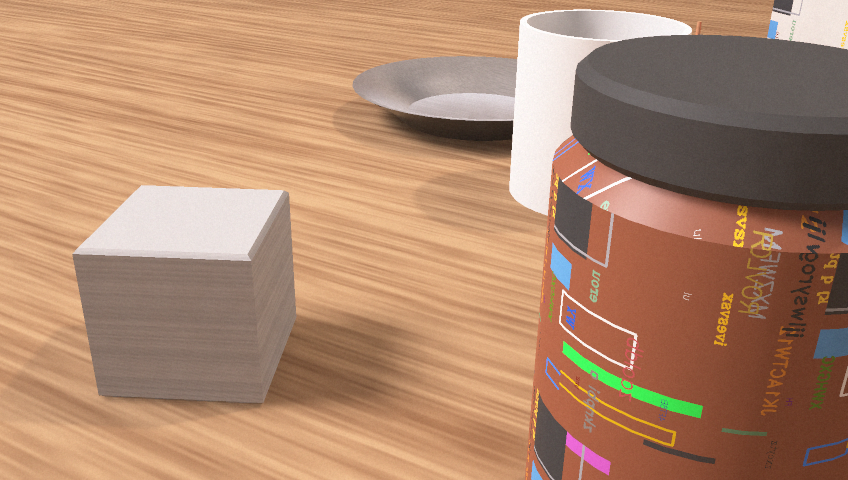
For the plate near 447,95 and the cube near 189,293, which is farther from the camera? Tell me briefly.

The plate, I'd say.

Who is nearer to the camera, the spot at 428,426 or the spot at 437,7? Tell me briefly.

The spot at 428,426 sits closer.

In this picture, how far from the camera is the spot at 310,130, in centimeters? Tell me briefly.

The depth is 49.2cm.

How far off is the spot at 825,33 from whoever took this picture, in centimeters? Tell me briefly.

The depth is 40.1cm.

